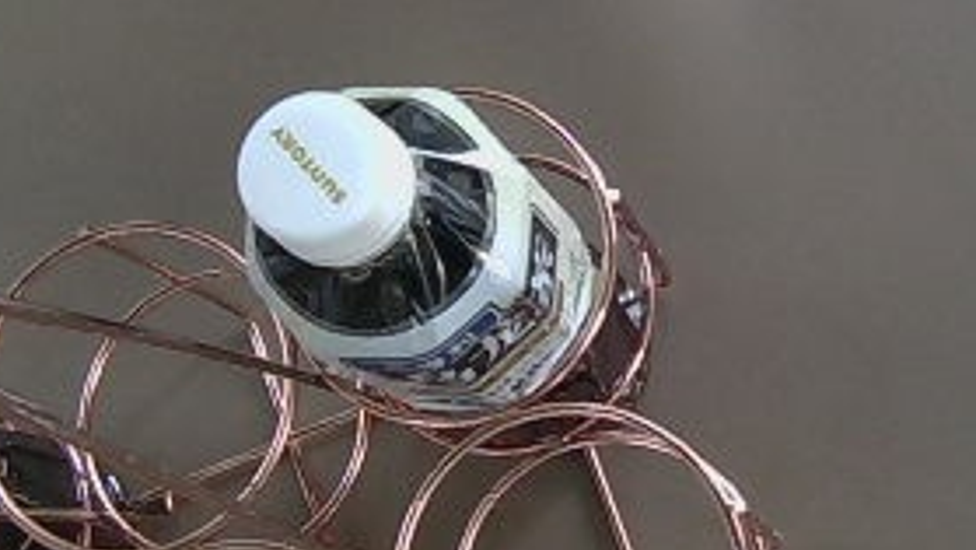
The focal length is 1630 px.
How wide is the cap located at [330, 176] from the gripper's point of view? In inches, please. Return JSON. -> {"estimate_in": 1.3}
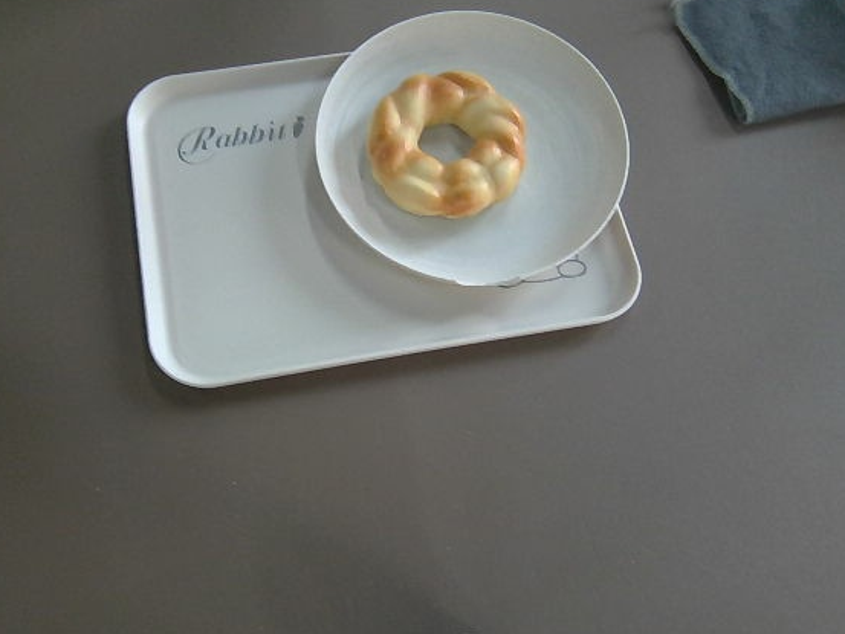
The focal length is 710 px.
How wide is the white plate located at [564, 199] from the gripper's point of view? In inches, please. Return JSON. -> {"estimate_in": 7.8}
